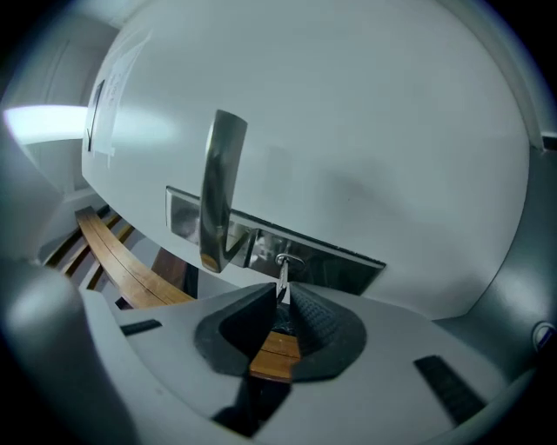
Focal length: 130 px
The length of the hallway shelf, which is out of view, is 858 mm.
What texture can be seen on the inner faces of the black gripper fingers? They have a fine, ridged or grid-like texture.
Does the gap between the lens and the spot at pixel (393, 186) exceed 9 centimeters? yes
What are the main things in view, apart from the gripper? a door, a handle, a key and wooden slats
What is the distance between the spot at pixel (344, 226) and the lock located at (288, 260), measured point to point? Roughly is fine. 8 centimeters
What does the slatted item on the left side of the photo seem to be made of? It seems to be made of wood.
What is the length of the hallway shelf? 858 mm
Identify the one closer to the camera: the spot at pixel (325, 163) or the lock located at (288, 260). the spot at pixel (325, 163)
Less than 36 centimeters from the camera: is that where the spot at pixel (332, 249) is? yes
